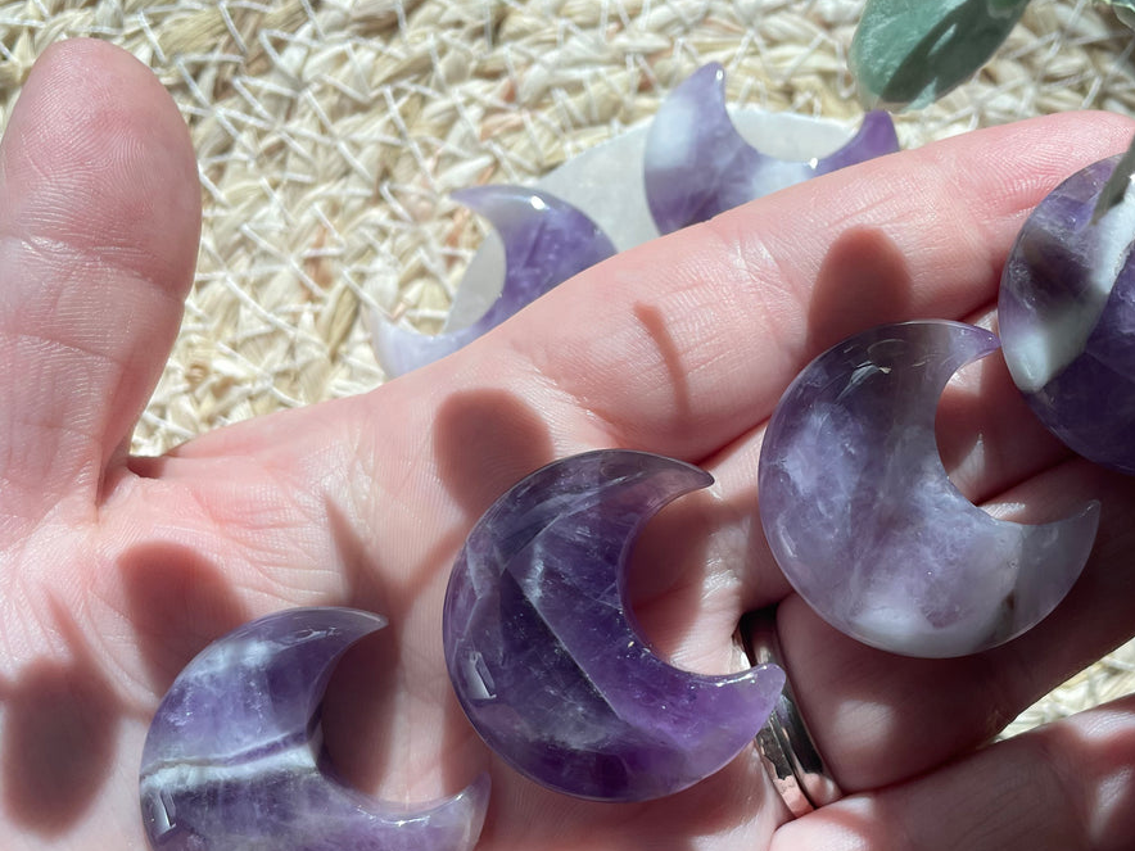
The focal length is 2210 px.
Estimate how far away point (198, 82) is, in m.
0.33
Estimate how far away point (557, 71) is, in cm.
33.0
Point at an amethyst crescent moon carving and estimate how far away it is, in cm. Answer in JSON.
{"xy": [288, 797], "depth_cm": 25.1}
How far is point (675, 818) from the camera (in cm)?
25.9
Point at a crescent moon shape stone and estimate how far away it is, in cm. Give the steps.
Position in the image: (587, 641)
Opposite edges: (521, 481), (652, 797)
Size in the image = sqrt((652 - 521)^2 + (797 - 481)^2) = 342 px
Real size ≈ 3.8 cm
Depth = focal length * real size / size in the image = 2210 * 3.8 / 342 = 24.6 cm
